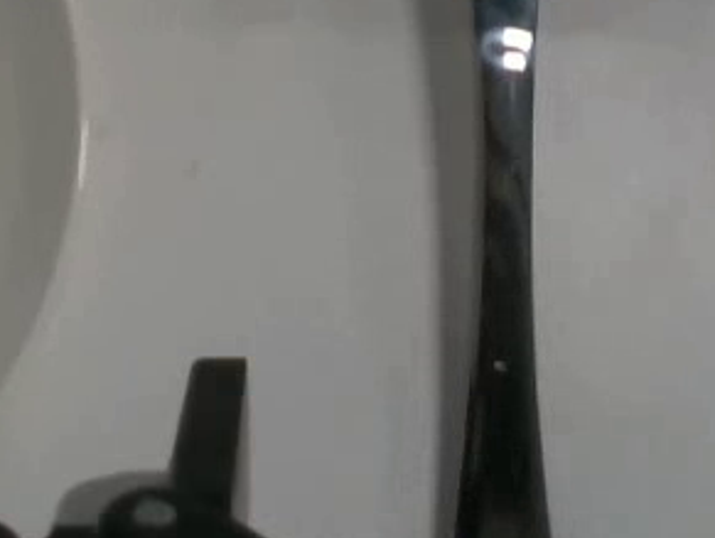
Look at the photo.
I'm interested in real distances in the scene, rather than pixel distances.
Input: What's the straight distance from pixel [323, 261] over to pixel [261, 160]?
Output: 2.3 cm
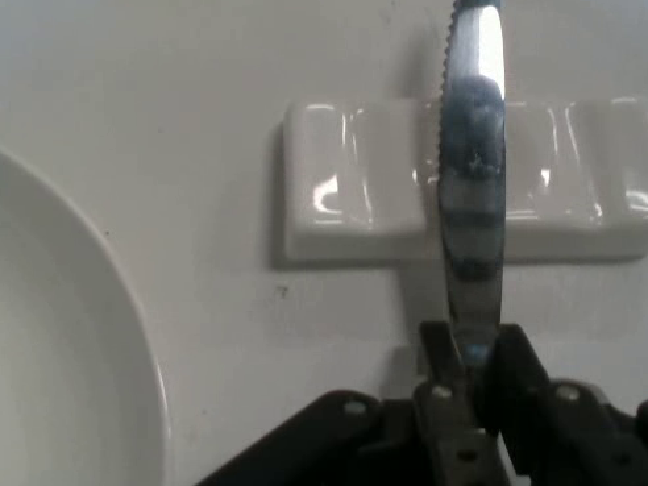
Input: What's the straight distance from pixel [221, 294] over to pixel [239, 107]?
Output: 5.7 cm
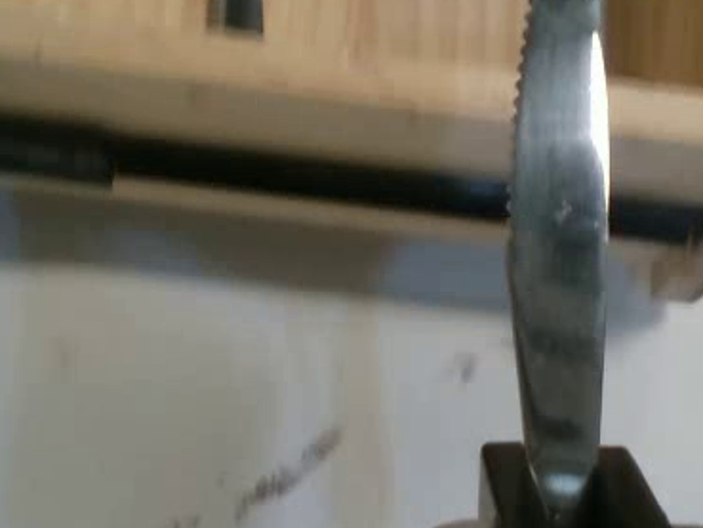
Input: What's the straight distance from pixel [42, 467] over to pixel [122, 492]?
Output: 2.8 cm
